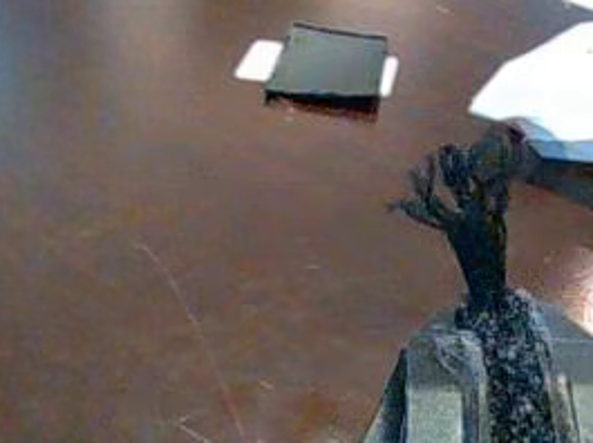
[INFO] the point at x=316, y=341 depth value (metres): 0.288
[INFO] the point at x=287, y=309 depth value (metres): 0.301
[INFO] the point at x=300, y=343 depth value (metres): 0.287
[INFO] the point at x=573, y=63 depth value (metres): 0.425
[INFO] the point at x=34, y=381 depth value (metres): 0.269
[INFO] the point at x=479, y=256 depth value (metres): 0.102
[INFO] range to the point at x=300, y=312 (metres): 0.302
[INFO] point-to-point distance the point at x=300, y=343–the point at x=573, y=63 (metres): 0.224
